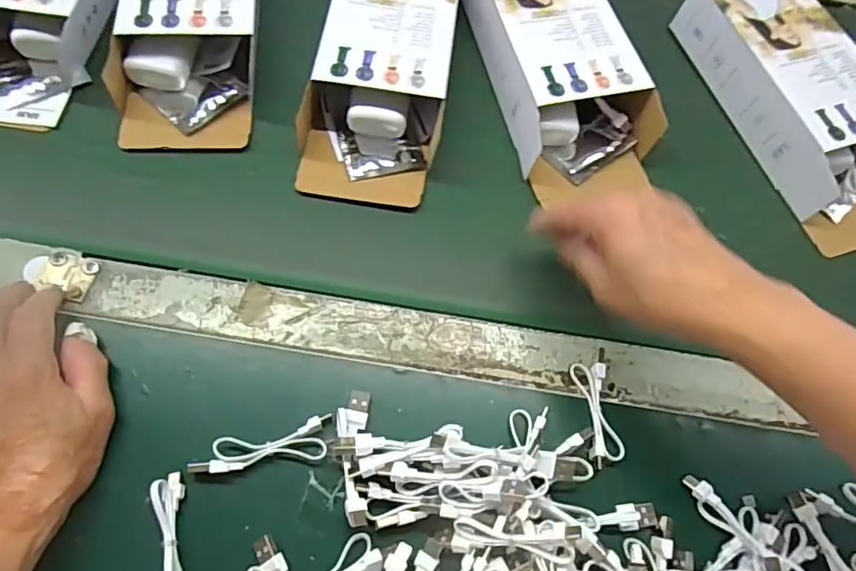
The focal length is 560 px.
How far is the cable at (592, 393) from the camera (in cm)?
35.9
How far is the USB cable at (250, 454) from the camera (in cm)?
32.3
